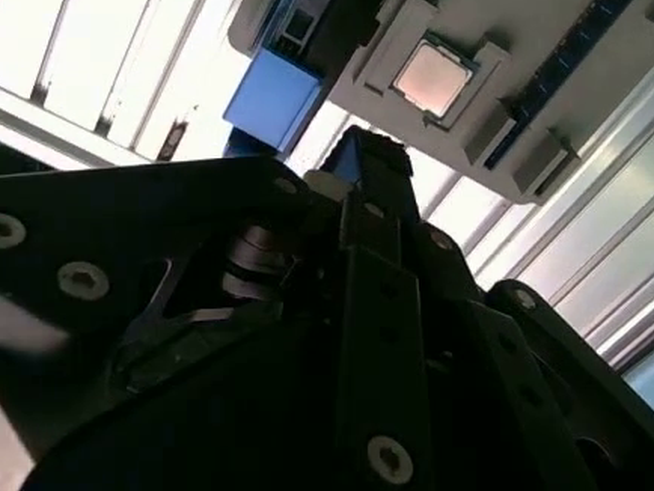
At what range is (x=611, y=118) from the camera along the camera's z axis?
342mm

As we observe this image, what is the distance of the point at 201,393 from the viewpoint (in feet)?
0.233

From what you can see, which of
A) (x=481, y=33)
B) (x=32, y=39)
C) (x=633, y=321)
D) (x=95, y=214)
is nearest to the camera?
(x=95, y=214)

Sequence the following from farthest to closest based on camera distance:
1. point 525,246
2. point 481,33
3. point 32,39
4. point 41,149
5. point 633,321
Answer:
1. point 633,321
2. point 525,246
3. point 41,149
4. point 32,39
5. point 481,33

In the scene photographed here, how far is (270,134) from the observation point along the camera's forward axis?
18.1cm

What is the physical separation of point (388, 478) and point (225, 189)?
0.189ft

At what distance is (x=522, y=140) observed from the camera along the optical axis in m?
0.342

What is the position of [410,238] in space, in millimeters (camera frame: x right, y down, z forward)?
(17, -2, 125)

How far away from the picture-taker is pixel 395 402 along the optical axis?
2.91 inches

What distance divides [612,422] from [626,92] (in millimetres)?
279

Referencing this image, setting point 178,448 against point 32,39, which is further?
point 32,39

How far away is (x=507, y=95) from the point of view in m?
0.327

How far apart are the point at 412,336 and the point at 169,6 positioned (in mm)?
286

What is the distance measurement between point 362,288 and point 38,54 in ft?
1.041

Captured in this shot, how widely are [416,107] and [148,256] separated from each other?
26.7 cm

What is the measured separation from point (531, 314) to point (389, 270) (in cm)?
3.6

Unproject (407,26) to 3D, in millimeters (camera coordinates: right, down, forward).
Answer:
(42, -113, 300)

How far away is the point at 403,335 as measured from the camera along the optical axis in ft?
0.281

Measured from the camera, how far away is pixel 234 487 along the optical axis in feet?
0.207

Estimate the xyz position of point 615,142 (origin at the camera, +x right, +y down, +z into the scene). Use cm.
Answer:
(17.2, -6.2, 35.1)

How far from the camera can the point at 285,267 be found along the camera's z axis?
0.113m

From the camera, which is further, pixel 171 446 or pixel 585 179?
pixel 585 179

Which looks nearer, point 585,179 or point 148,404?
point 148,404
